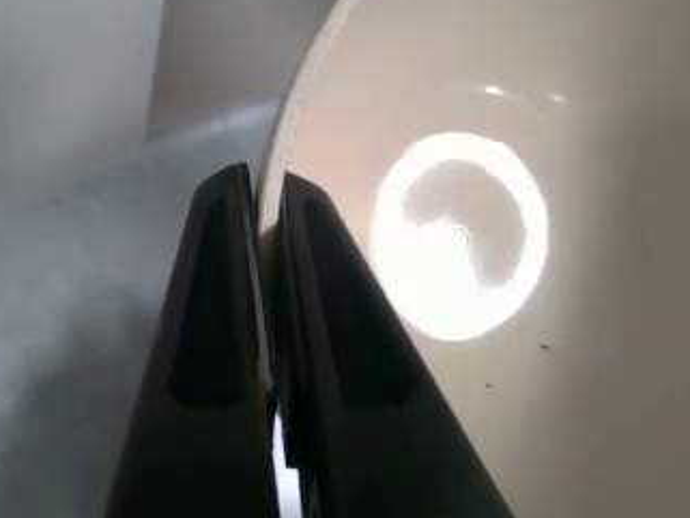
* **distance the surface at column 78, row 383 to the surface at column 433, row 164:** 0.61m
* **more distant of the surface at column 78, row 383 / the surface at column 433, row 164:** The surface at column 78, row 383
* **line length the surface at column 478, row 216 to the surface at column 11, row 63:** 0.32m
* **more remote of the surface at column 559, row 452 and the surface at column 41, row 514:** The surface at column 41, row 514
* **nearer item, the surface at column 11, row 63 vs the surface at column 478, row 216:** The surface at column 478, row 216
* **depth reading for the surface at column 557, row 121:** 0.20m
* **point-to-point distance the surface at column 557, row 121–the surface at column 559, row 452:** 0.09m
